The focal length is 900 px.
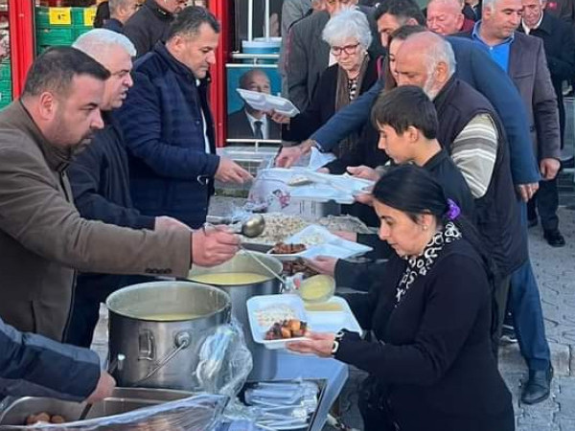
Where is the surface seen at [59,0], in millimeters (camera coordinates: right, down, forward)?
(-2329, -2202, 9190)

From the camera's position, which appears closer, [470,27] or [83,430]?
[83,430]

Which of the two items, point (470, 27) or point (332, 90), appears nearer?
point (332, 90)

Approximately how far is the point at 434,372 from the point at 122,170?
1.68 metres

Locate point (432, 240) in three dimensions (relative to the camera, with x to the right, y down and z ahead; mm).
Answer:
(457, 80, 2824)

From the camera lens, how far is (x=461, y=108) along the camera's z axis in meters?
3.74

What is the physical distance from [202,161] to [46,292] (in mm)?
1726

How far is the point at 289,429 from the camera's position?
2598 millimetres

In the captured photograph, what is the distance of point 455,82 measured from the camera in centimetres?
383

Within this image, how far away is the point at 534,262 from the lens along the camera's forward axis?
6980mm

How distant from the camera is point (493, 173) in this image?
3744 millimetres

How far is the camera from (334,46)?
5.32 metres

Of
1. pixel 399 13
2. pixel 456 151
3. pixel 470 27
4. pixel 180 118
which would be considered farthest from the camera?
pixel 470 27

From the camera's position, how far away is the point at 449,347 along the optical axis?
9.02 feet

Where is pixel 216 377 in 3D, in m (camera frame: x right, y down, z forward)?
(-0.20, 0.44, 2.45)

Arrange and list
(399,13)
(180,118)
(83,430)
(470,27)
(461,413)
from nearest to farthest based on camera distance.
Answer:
(83,430) < (461,413) < (180,118) < (399,13) < (470,27)

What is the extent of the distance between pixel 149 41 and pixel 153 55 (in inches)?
86.0

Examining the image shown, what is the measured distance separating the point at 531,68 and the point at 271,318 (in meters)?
3.26

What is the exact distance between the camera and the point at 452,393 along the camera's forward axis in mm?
2863

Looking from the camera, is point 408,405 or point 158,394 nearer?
point 158,394

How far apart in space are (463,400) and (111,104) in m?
1.88

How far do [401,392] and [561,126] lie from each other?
18.5ft

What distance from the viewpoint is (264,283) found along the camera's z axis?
308cm
